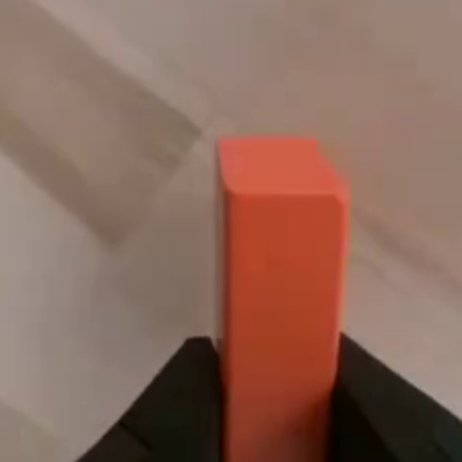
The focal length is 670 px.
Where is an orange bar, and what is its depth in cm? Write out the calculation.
Pixel: (283, 188)
Edge pixels: (224, 358), (338, 357)
Span in the image = √((338 − 224)² + (358 − 357)²) = 114 px
True span ≈ 1.4 cm
Depth = focal length × true span ÷ span in the image = 670 × 1.4 ÷ 114 = 8.2 cm
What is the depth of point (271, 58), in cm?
11.3
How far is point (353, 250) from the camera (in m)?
0.12
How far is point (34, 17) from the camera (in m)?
0.12
